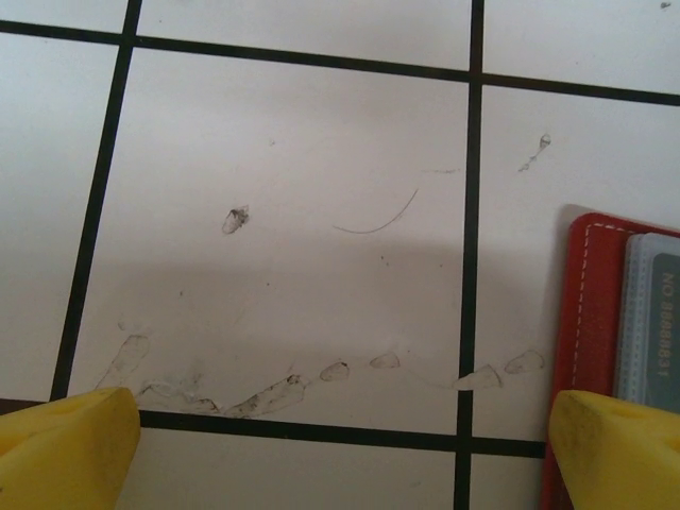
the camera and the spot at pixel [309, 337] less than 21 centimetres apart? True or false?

True

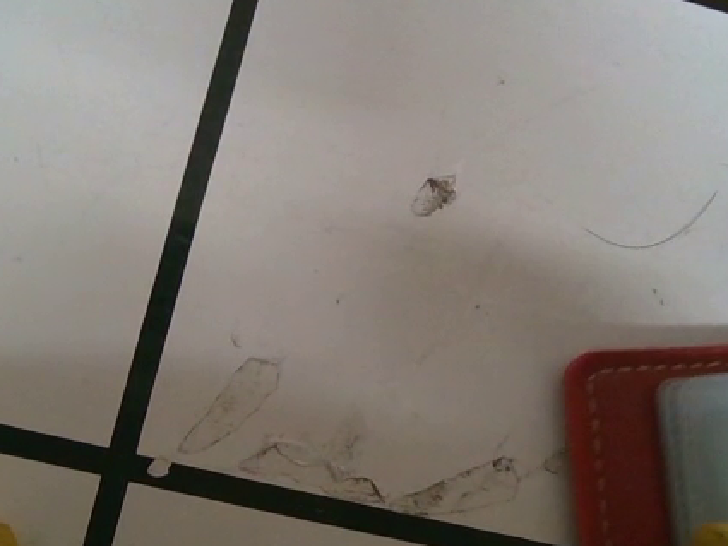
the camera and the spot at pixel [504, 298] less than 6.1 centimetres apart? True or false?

False

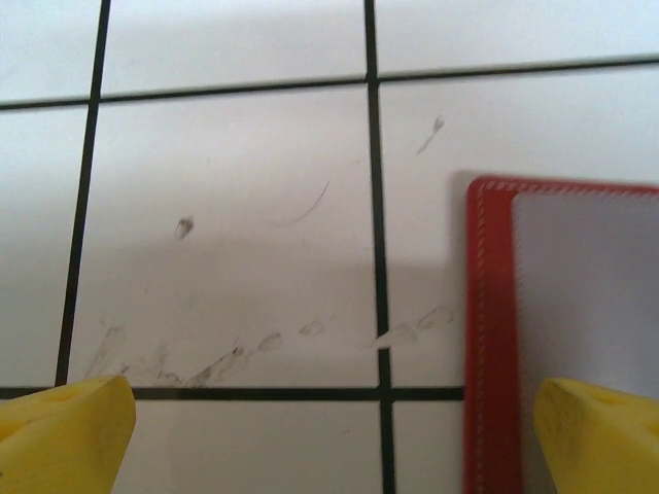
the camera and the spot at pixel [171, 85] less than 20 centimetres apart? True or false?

True

